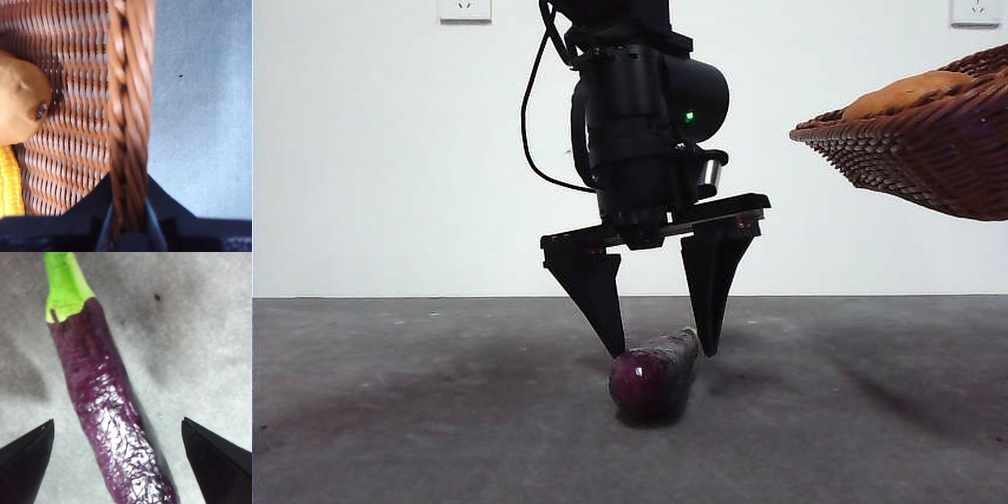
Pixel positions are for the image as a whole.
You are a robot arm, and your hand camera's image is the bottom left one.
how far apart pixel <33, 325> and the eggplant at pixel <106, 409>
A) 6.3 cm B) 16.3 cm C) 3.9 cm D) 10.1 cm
A
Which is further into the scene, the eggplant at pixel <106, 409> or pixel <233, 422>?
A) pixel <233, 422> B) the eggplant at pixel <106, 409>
A
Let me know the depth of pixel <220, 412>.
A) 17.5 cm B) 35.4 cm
A
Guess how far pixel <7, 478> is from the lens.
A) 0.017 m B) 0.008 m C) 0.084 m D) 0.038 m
C
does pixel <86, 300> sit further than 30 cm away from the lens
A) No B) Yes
A
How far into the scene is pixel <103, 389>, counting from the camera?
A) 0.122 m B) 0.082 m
A
